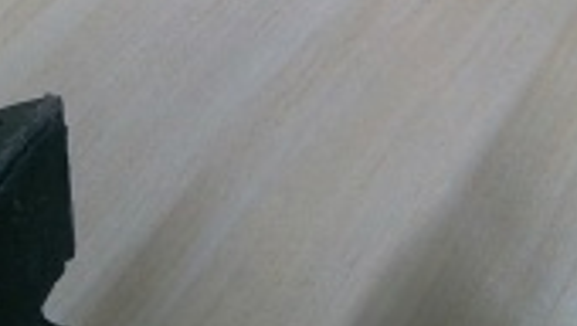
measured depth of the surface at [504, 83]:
142 millimeters
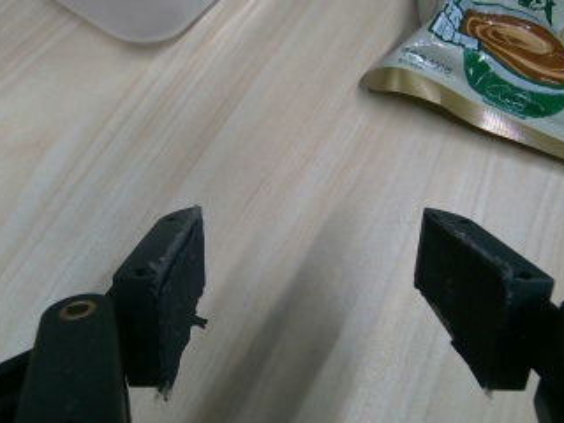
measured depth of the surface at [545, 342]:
67 millimeters
